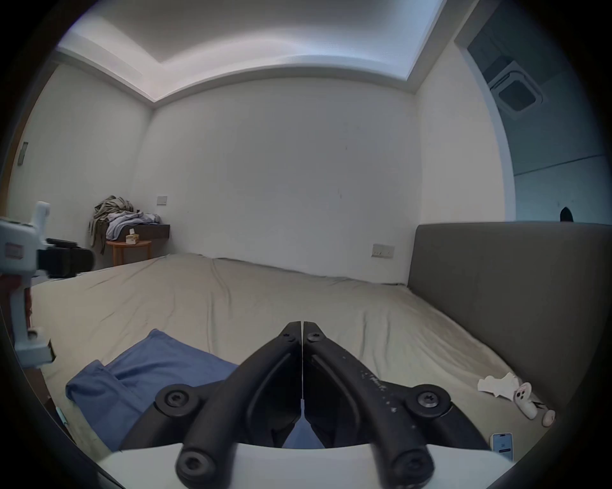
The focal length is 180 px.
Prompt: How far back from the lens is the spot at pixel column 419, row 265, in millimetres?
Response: 1112 millimetres

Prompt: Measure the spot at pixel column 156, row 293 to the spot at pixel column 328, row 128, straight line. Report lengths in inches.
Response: 63.7 inches

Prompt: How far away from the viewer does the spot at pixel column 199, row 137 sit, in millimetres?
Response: 1419 millimetres

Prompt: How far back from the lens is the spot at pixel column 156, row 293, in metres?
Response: 0.621 metres

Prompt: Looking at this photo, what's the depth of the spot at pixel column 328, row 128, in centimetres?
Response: 130.1 centimetres

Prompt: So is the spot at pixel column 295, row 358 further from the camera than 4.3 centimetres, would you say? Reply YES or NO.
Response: YES

